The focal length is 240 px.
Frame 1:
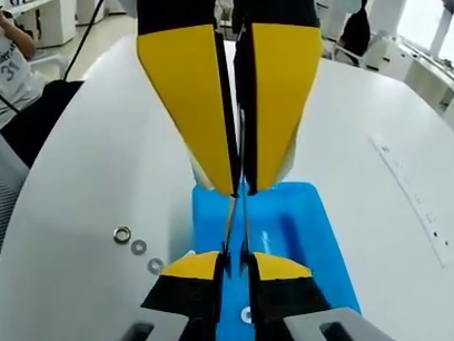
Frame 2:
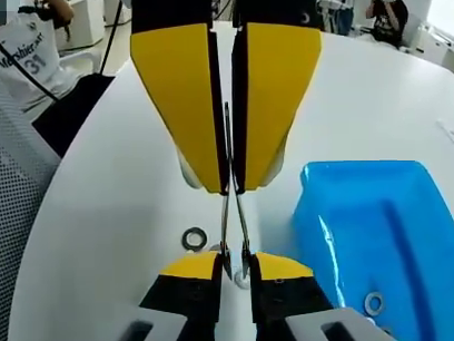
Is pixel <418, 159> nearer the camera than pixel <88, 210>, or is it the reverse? pixel <88, 210>
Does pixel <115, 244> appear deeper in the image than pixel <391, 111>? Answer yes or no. No
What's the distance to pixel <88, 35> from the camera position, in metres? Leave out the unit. 2.442
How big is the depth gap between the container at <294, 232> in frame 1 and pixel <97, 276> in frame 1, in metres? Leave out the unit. 0.061
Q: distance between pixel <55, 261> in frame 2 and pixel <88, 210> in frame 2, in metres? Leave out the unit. 0.056
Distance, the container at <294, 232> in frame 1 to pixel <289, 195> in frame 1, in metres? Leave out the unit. 0.043
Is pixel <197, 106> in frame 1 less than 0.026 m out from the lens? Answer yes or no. No
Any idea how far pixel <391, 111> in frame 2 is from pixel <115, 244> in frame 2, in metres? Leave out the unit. 0.400
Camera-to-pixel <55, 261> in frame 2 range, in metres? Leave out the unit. 0.141
